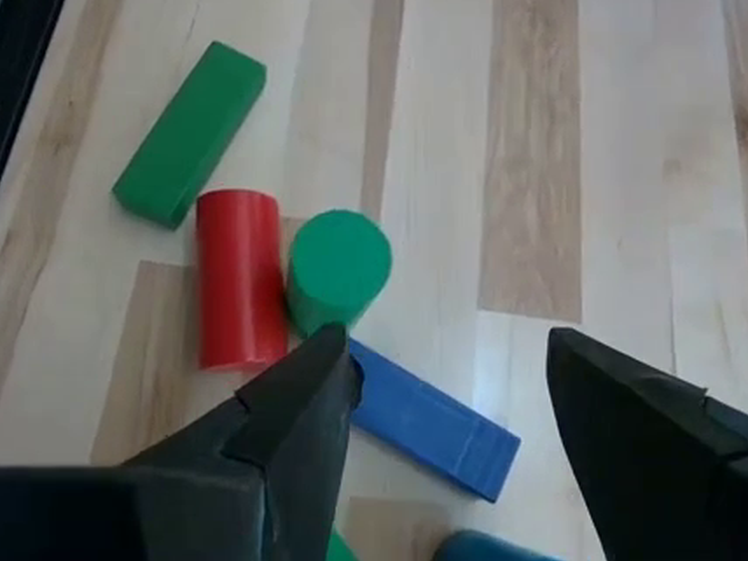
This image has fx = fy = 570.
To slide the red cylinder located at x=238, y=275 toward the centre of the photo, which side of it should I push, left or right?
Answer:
left
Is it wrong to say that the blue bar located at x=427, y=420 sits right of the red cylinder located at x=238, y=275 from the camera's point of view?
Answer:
no
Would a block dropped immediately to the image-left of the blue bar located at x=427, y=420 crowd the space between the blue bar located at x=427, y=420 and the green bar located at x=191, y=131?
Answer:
yes
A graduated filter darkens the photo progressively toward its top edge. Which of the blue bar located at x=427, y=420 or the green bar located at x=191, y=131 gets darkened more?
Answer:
the green bar
